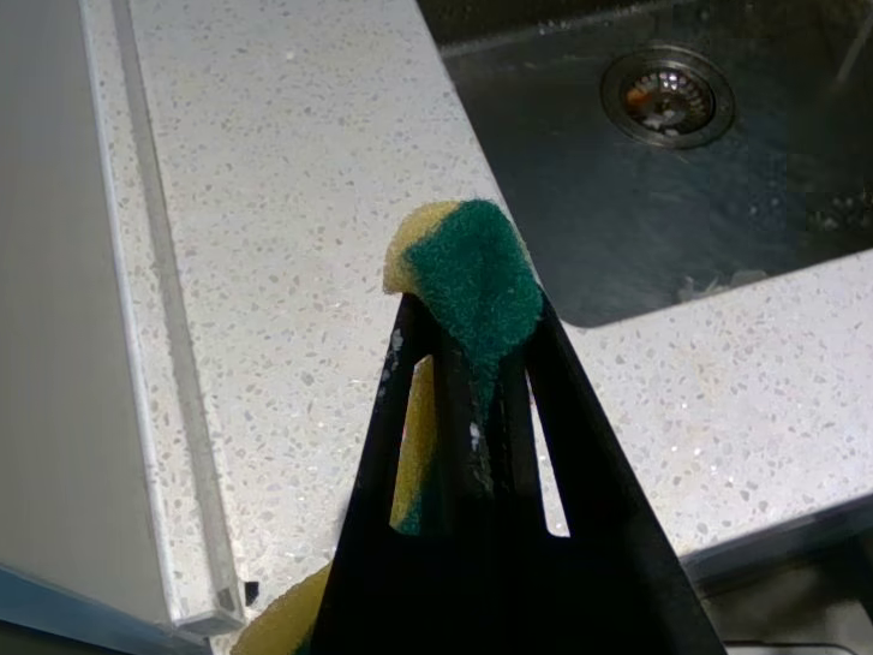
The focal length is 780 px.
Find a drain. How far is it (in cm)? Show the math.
Location: (667, 96)
Opposite edges: (602, 97), (733, 97)
Size in pixels = 733 - 602 = 131 px
Physical size ≈ 12.0 cm
Depth = focal length × physical size / size in pixels = 780 × 12.0 / 131 = 71.5 cm
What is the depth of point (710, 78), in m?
0.718
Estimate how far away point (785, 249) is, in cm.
63.6
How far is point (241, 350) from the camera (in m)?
0.346
